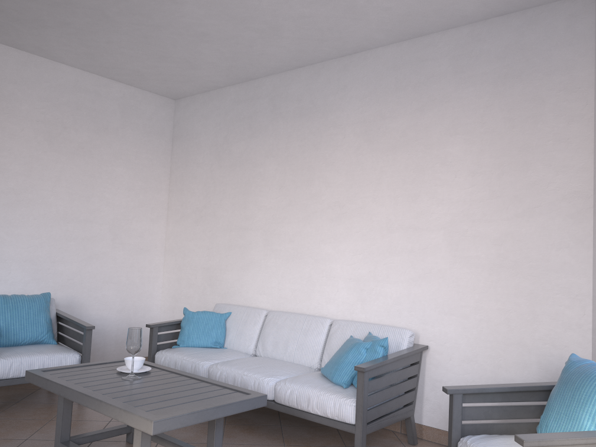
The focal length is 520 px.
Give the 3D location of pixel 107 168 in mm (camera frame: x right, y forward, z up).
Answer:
(-1893, 5198, 545)

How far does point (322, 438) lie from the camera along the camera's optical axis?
11.6 feet

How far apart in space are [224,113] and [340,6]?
6.80ft

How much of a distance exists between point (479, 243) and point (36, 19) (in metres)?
3.62

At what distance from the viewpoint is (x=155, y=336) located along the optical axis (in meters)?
4.38

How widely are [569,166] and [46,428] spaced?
373 centimetres

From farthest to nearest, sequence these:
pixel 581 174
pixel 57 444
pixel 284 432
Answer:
pixel 284 432 > pixel 581 174 > pixel 57 444

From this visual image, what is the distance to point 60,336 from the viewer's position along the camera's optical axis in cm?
453

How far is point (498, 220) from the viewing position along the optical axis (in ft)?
11.2

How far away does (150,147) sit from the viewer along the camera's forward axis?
5586 millimetres

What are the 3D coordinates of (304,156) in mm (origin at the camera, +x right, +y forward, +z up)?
(56, 4537, 578)

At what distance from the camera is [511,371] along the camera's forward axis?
10.8ft

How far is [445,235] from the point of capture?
3.64 metres

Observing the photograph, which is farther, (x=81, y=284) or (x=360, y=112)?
(x=81, y=284)

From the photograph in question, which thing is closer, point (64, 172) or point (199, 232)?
point (64, 172)

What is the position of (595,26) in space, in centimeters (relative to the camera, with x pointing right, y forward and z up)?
(179, 314, 118)

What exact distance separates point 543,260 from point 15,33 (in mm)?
4299

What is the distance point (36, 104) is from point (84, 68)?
0.58 metres

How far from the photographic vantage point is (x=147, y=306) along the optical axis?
18.2ft

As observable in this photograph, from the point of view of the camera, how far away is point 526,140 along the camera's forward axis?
3349mm

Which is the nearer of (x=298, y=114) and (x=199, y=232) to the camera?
(x=298, y=114)

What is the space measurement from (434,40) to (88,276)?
3736 millimetres

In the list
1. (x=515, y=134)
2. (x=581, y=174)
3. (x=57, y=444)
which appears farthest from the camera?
(x=515, y=134)
